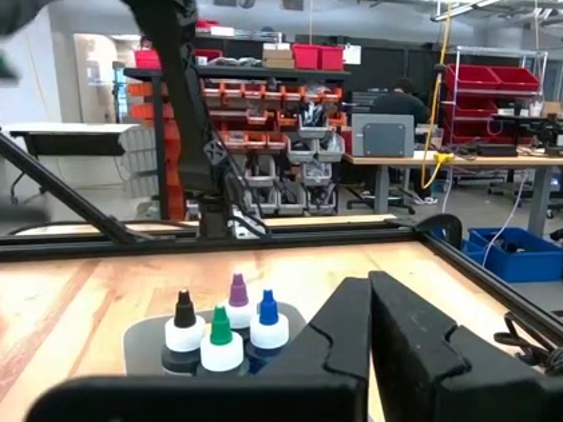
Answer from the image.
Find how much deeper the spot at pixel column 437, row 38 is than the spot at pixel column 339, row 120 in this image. 8.4ft.
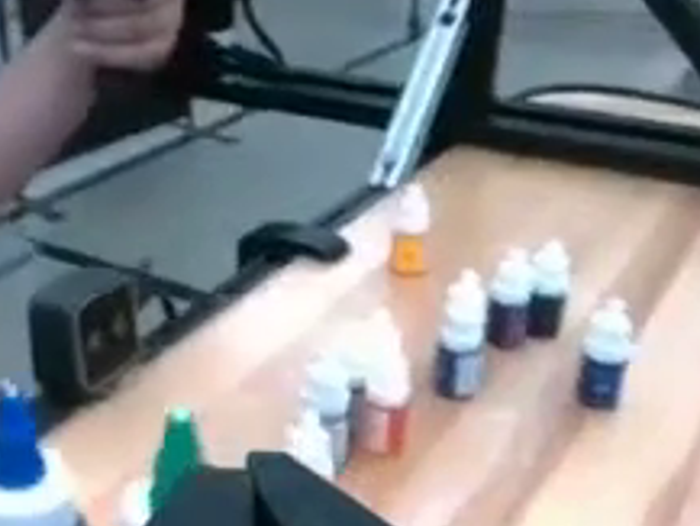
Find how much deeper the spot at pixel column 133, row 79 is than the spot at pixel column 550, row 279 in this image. 1.1ft.
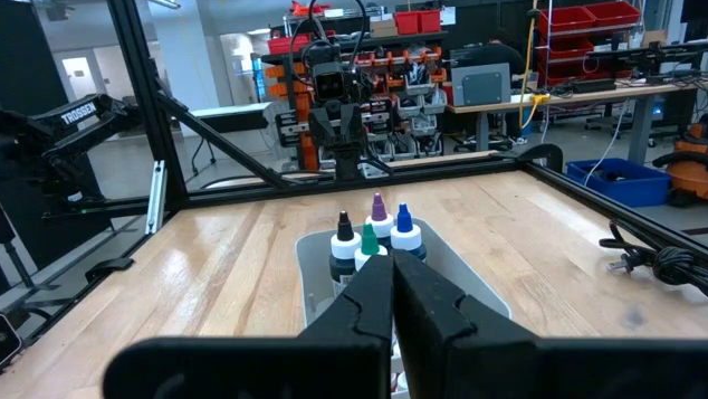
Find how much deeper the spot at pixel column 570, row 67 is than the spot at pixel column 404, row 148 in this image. 4.3ft.
